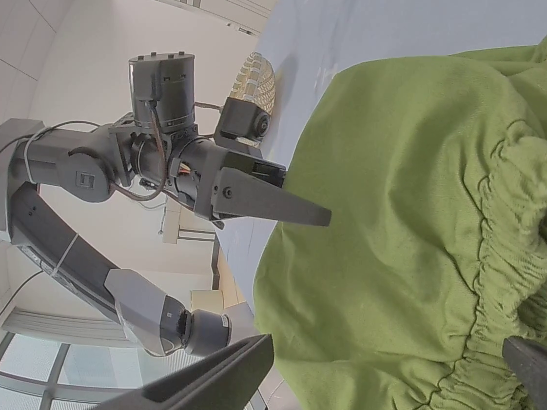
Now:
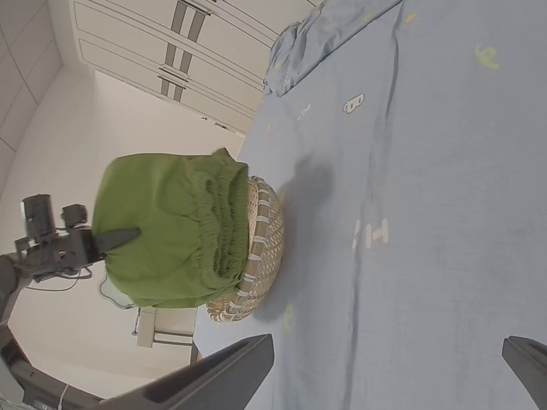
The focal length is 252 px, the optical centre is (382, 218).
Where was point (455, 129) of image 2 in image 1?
out of view
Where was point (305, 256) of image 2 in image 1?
[286, 108]
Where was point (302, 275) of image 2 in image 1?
[282, 123]
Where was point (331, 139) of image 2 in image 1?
[318, 17]
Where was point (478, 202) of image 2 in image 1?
[389, 35]
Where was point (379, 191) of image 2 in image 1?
[337, 46]
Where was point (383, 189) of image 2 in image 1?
[339, 44]
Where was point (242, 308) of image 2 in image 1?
hidden
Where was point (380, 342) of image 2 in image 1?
hidden
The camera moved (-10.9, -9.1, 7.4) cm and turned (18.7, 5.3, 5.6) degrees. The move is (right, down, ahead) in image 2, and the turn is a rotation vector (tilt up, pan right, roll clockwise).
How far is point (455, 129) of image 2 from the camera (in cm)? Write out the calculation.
In image 1: out of view, so can't triangulate
Depth ≈ 23.8 cm
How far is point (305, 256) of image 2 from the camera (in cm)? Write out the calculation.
In image 1: (286, 108)
Lens distortion: too large to triangulate
Depth ≈ 35.4 cm
